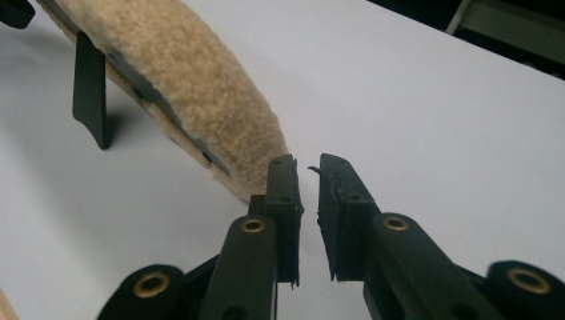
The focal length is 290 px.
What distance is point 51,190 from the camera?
0.19 meters

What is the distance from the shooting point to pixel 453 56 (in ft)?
1.22

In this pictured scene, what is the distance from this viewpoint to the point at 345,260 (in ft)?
0.26

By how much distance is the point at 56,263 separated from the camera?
161 mm

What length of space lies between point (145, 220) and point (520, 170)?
0.30 metres

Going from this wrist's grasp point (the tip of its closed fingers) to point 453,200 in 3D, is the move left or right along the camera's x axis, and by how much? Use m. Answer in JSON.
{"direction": "right", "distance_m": 0.124}

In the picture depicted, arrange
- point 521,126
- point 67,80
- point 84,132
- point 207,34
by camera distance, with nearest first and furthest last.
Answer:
point 207,34 < point 84,132 < point 67,80 < point 521,126

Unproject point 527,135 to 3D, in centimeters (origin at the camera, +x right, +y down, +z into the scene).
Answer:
(24.4, -2.4, 28.6)

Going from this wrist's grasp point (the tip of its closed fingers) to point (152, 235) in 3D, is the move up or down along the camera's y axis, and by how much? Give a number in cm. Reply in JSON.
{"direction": "down", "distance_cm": 4.0}

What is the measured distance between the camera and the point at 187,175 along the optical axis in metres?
0.21

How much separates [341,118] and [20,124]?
0.26 meters

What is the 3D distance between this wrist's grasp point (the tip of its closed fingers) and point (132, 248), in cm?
12.2

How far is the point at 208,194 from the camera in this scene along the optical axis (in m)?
0.20

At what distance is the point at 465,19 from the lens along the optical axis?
170.3 cm

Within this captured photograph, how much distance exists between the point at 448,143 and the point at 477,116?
0.07 meters

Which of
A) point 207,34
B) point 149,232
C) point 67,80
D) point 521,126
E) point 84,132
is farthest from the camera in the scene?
point 521,126

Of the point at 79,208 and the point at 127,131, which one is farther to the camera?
the point at 127,131

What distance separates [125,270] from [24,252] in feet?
0.19

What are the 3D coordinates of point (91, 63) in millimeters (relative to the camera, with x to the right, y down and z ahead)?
(-129, -65, 195)

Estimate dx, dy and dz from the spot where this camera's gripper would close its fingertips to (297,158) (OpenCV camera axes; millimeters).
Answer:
(4, -8, 118)

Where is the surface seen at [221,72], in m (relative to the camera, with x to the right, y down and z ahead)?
(-0.022, -0.031, 0.105)

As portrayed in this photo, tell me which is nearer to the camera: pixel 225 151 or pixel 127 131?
pixel 225 151

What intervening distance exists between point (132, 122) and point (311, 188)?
6.01 inches

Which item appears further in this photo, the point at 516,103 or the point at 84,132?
the point at 516,103

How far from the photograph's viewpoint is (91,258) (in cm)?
16.5

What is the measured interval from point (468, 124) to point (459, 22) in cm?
184.4

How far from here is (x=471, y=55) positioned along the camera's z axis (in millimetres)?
381
